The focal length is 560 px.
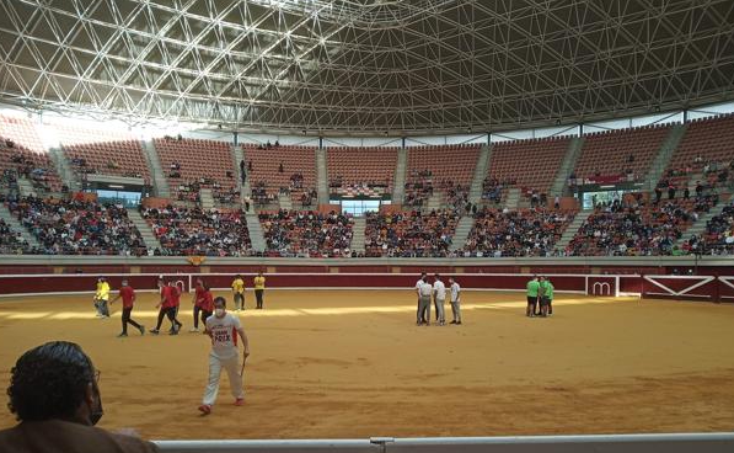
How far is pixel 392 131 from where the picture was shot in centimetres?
5212

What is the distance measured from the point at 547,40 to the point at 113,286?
32.2 meters

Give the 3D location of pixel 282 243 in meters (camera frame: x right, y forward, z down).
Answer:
(-6.37, 41.82, 1.25)

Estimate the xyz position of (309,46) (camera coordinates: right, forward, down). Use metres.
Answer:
(-4.23, 40.80, -13.17)

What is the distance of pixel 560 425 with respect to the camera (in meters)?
6.99

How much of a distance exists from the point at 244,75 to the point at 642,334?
36.4 metres

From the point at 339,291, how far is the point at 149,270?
12.4 metres

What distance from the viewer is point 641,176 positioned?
41271 mm

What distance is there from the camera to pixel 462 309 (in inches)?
933

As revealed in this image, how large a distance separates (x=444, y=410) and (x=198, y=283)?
400 inches

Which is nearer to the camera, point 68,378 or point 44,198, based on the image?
point 68,378

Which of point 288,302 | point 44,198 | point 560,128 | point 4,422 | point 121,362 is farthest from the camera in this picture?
point 560,128

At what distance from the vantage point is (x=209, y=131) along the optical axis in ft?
166

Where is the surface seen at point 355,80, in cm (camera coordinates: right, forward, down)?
(-91, 4601, -1202)

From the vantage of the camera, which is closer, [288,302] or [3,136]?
[288,302]

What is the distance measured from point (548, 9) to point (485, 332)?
2555 cm

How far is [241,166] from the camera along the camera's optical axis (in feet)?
156

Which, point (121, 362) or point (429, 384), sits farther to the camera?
point (121, 362)

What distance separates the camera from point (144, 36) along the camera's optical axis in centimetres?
3759

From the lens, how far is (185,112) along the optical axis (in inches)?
1877

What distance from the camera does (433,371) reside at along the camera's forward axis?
10466mm

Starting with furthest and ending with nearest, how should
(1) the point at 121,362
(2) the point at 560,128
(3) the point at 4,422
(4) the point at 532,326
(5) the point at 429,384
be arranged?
(2) the point at 560,128 > (4) the point at 532,326 > (1) the point at 121,362 > (5) the point at 429,384 > (3) the point at 4,422

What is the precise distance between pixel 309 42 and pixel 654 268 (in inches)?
1076
